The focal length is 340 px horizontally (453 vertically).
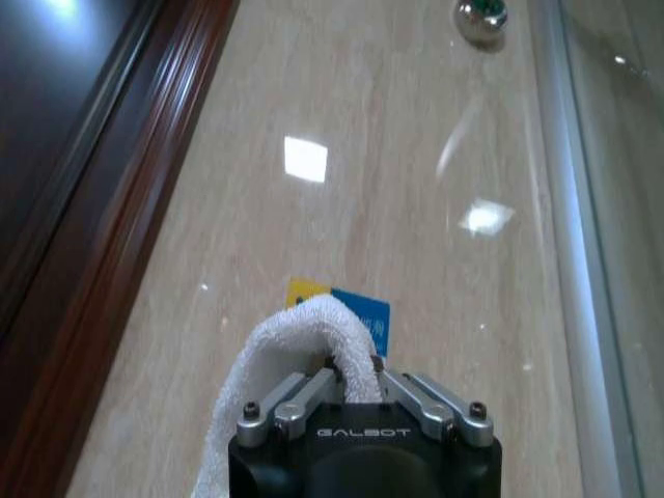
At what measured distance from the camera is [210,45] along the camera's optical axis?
17.87 inches

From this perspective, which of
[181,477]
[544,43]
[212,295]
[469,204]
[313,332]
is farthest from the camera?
[544,43]

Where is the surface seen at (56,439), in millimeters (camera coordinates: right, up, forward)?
(-249, -125, 294)

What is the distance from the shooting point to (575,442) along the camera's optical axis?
0.371m

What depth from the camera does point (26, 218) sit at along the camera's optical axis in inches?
18.76

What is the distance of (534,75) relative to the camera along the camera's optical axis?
20.95 inches

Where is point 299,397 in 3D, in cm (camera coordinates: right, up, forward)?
(-1.6, -4.6, 14.2)

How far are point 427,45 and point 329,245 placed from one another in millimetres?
306

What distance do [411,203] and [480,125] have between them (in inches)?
6.11

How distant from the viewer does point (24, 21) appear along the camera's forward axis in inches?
22.03

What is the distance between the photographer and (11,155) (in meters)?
0.500

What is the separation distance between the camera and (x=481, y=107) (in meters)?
0.495

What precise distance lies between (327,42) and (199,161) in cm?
23.2

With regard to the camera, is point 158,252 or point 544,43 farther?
point 544,43

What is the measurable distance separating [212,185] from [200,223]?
40 millimetres

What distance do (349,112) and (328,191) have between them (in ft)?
0.328

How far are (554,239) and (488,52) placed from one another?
9.81 inches

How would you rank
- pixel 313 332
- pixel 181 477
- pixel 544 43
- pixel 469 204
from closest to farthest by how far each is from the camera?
pixel 313 332, pixel 181 477, pixel 469 204, pixel 544 43

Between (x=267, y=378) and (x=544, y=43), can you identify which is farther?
(x=544, y=43)

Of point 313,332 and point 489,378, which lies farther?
point 489,378

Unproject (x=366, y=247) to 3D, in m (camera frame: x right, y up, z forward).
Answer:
(0.036, 0.004, 0.403)

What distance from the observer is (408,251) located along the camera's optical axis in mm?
409

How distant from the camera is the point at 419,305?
1.281 feet
